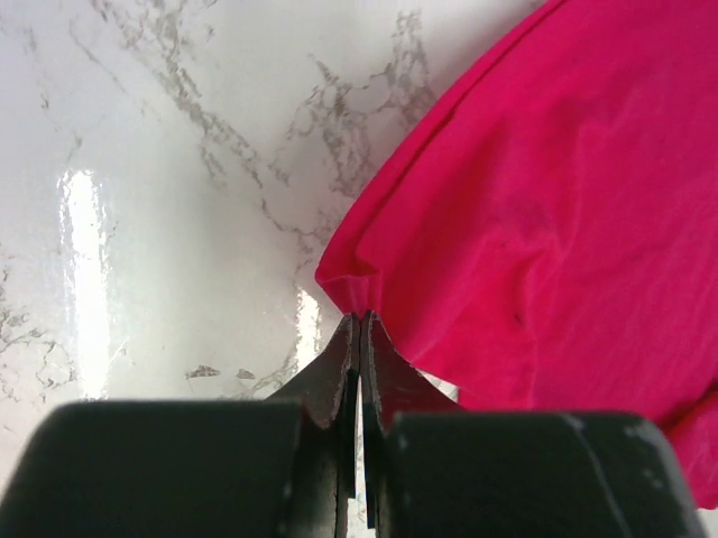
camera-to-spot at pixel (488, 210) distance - 233 millimeters.
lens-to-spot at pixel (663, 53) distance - 263 millimeters.
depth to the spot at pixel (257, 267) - 204 millimeters.
